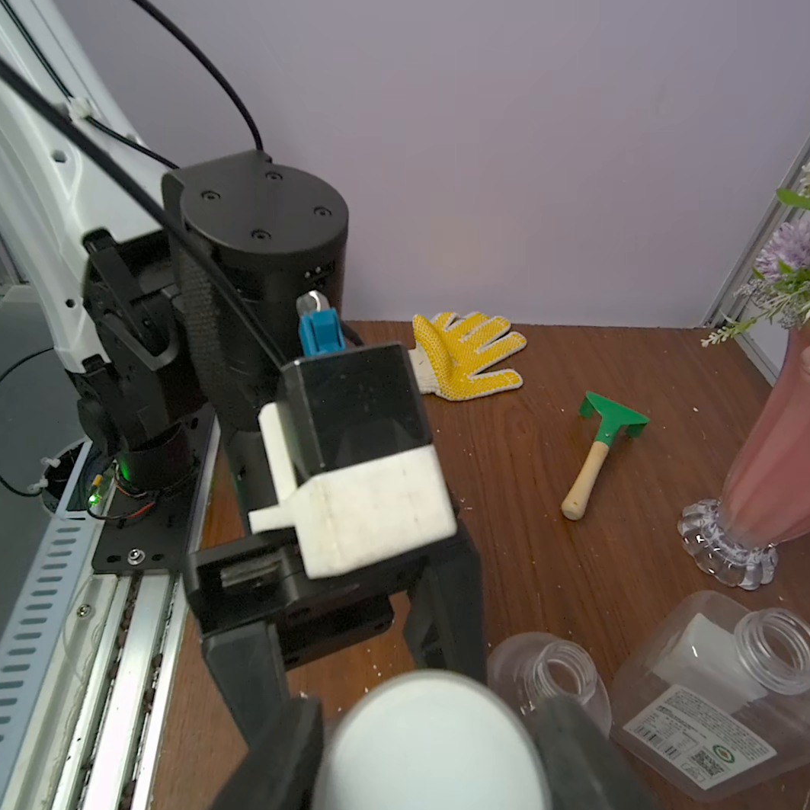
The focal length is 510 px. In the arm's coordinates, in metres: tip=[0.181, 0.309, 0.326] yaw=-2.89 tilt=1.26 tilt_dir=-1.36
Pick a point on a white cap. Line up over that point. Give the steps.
White cap: pixel (431, 773)
Spot straight below the gripper: (410, 726)
Gap right in the picture ~ 0.002 m
Gap up in the picture ~ -0.009 m
Picture right, in the arm's axes = (cos(yaw), sin(yaw)) = (cos(-2.89), sin(-2.89)) = (-0.969, -0.249)
Picture up, in the arm's axes = (-sin(yaw), cos(yaw)) = (0.249, -0.969)
Move = gap right * picture right + gap up * picture up = 0.002 * (-0.969, -0.249) + (-0.009) * (0.249, -0.969) = (-0.004, 0.008) m
Goal = tip + move = (0.181, 0.309) + (-0.004, 0.008) = (0.177, 0.317) m
Length of the move = sqrt((-0.004)**2 + 0.008**2) = 0.009 m
Lined up before the move (within 0.02 m)? 0.009 < 0.02, so yes
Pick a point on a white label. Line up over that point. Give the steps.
White label: pixel (680, 728)
Spot straight below the gripper: (410, 726)
Gap right in the picture ~ 0.203 m
Gap up in the picture ~ 0.082 m
Picture right, in the arm's axes = (cos(yaw), sin(yaw)) = (cos(-2.89), sin(-2.89)) = (-0.969, -0.249)
Picture up, in the arm's axes = (-sin(yaw), cos(yaw)) = (0.249, -0.969)
Move = gap right * picture right + gap up * picture up = 0.203 * (-0.969, -0.249) + 0.082 * (0.249, -0.969) = (-0.176, -0.130) m
Goal = tip + move = (0.181, 0.309) + (-0.176, -0.130) = (0.005, 0.179) m
Length of the move = sqrt((-0.176)**2 + (-0.130)**2) = 0.219 m
Lined up before the move (within 0.02 m)? 0.219 >= 0.02, so no
